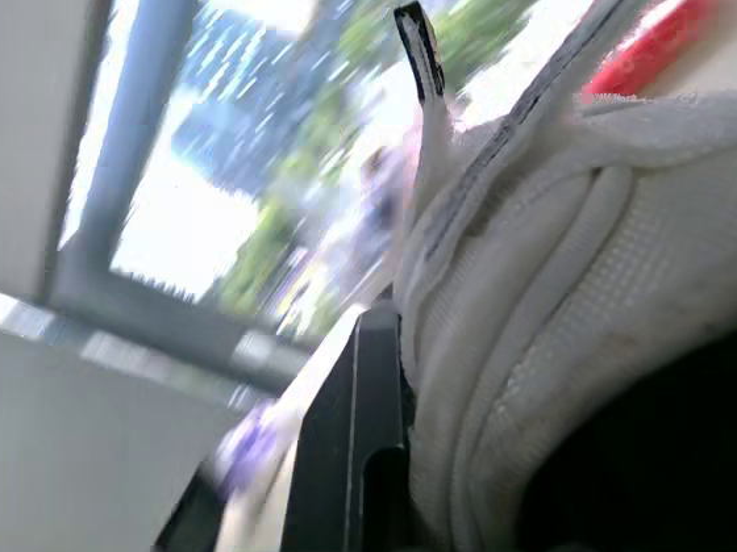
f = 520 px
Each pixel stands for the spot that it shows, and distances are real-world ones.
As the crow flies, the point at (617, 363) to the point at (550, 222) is 0.02 meters.
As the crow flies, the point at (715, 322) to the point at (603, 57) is 0.04 meters.
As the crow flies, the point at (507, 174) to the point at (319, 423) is 0.04 meters.
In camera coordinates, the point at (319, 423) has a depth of 0.07 meters.
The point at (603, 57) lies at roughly 0.07 meters from the camera.
